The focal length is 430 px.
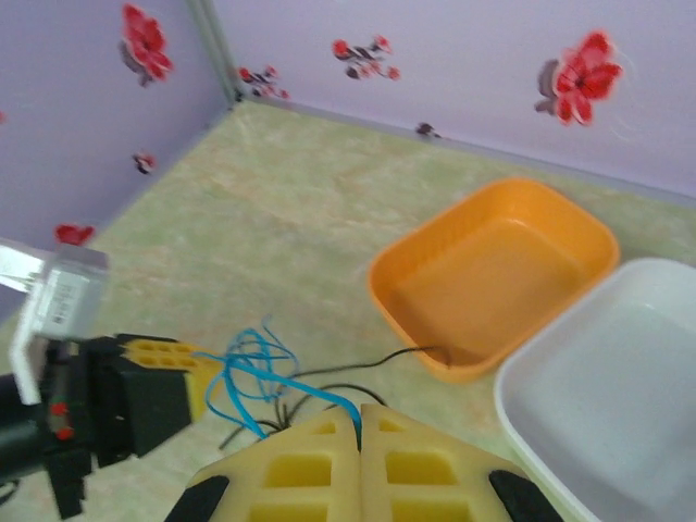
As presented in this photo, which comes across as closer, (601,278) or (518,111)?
(601,278)

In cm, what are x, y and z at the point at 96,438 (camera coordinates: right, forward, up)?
(-13.2, 21.6, -9.1)

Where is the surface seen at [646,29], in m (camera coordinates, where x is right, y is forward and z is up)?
(0.310, 0.439, 0.243)

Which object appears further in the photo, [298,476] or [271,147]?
[271,147]

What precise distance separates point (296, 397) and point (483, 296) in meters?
0.233

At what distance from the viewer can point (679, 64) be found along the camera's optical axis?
446 millimetres

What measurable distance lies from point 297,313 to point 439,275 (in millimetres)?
175

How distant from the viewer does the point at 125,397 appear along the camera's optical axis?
8.98 inches

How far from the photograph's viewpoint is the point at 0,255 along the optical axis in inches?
8.47

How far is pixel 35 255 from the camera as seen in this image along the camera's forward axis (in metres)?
0.217

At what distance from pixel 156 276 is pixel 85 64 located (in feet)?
1.086

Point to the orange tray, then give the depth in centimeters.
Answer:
[489,272], 49.4 centimeters

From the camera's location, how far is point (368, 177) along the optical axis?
0.622 metres

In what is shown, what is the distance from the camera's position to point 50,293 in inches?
7.85

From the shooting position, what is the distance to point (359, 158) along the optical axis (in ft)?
2.131

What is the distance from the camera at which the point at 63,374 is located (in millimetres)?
218

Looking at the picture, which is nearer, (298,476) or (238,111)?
(298,476)

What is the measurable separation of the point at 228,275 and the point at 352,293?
0.551ft
